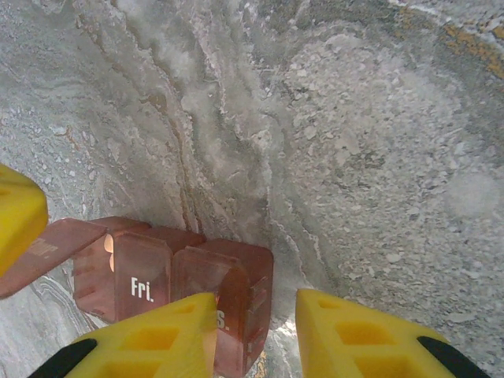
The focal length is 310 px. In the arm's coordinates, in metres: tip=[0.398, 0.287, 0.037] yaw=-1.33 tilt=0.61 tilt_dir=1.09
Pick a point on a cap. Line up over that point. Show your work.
Cap: pixel (231, 269)
Where the gripper would land: (256, 305)
Error right in the image ≈ -0.005 m
Error up in the image ≈ 0.012 m
Image right, in the arm's axes = (cos(yaw), sin(yaw)) = (cos(-1.33), sin(-1.33)) = (0.238, -0.971)
Image up, in the arm's axes = (-sin(yaw), cos(yaw)) = (0.971, 0.238)
Move = error right × image right + error up × image up = -0.005 × (0.238, -0.971) + 0.012 × (0.971, 0.238) = (0.010, 0.008) m
New position = tip + move = (0.398, 0.287) + (0.010, 0.008) = (0.408, 0.295) m
Distance to move = √(0.010² + 0.008²) = 0.013 m
Already lined up (within 0.02 m)? 0.013 < 0.02, so yes
